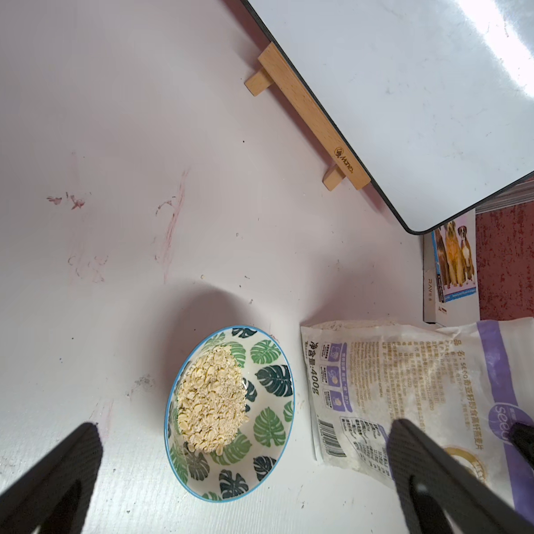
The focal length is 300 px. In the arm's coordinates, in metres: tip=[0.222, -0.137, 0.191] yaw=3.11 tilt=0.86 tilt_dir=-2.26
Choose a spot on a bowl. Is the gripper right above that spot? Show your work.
Bowl: pixel (219, 479)
Spot straight below the gripper: (113, 367)
Gap right in the image ≈ 0.075 m
Gap up in the image ≈ -0.080 m
Image right, in the arm's axes = (cos(yaw), sin(yaw)) = (cos(3.11), sin(3.11)) = (-1.000, 0.032)
Image up, in the arm's axes = (-sin(yaw), cos(yaw)) = (-0.032, -1.000)
Move = gap right × image right + gap up × image up = 0.075 × (-1.000, 0.032) + (-0.080) × (-0.032, -1.000) = (-0.072, 0.082) m
Target = tip + move = (0.222, -0.137) + (-0.072, 0.082) = (0.150, -0.055) m
Distance to move = √((-0.072)² + 0.082²) = 0.109 m
Lined up (within 0.02 m)? 0.109 ≥ 0.02, so no
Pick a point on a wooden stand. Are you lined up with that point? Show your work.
Wooden stand: pixel (276, 73)
Spot straight below the gripper: (113, 367)
Gap right in the image ≈ 0.133 m
Gap up in the image ≈ 0.279 m
Image right, in the arm's axes = (cos(yaw), sin(yaw)) = (cos(3.11), sin(3.11)) = (-1.000, 0.032)
Image up, in the arm's axes = (-sin(yaw), cos(yaw)) = (-0.032, -1.000)
Move = gap right × image right + gap up × image up = 0.133 × (-1.000, 0.032) + 0.279 × (-0.032, -1.000) = (-0.142, -0.275) m
Target = tip + move = (0.222, -0.137) + (-0.142, -0.275) = (0.080, -0.412) m
Distance to move = √((-0.142)² + (-0.275)²) = 0.309 m
Lined up (within 0.02 m)? 0.309 ≥ 0.02, so no
